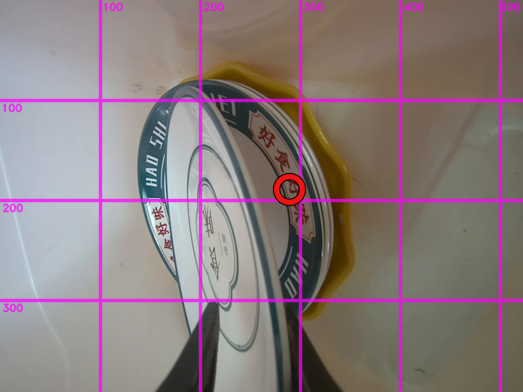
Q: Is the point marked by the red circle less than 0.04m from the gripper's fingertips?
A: No
